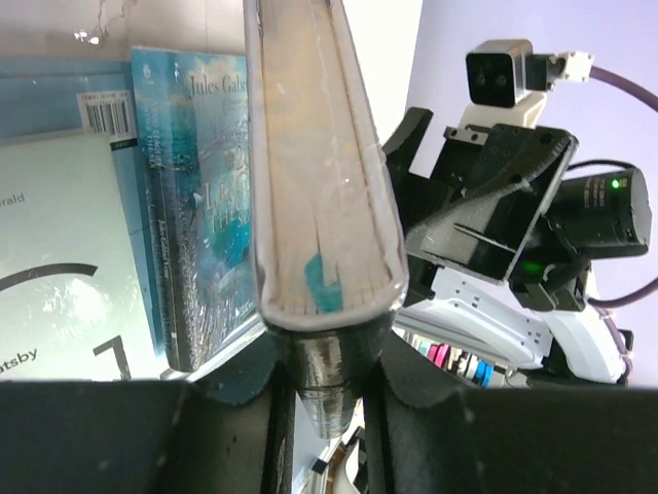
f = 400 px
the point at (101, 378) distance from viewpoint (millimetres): 239
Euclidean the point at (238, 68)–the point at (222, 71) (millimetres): 20
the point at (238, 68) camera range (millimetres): 273
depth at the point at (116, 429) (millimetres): 33
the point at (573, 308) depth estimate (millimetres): 383
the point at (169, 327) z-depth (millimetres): 284
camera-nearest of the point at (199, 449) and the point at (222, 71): point at (199, 449)
